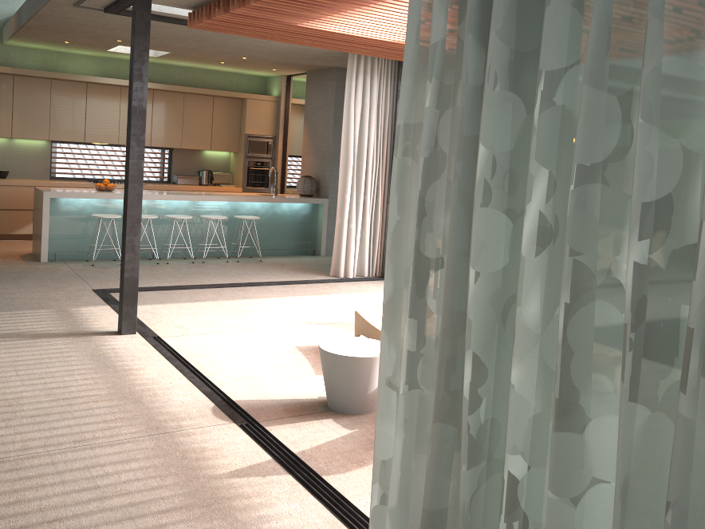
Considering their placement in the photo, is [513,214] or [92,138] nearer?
[513,214]

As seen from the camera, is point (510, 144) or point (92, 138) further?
point (92, 138)

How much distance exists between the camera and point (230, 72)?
40.7 feet

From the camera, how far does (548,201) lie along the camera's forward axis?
169 cm

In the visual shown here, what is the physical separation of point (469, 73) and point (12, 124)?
1035 cm

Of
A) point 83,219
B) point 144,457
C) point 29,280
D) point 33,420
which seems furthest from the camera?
point 83,219

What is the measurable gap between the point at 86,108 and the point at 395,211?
10.1 m

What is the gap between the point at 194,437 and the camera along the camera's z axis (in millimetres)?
3968

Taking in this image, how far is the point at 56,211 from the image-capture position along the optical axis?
9111 millimetres

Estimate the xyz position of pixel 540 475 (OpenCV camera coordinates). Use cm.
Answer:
(47, 52, 181)

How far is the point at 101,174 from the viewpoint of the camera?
38.9ft

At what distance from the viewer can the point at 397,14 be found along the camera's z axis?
5.58 metres

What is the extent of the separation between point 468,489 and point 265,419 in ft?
8.49

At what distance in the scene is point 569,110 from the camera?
5.49ft

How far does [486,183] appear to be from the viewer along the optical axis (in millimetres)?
1817

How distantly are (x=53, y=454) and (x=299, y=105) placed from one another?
33.1ft

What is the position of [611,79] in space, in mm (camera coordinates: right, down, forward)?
(576, -411, 1533)

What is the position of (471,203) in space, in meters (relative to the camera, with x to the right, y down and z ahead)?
(0.33, -0.17, 1.93)

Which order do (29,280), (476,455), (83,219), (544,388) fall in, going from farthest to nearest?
(83,219), (29,280), (476,455), (544,388)

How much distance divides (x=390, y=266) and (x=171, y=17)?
241 inches

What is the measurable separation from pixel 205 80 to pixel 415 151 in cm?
1093

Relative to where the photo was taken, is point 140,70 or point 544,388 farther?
point 140,70

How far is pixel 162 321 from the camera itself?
257 inches
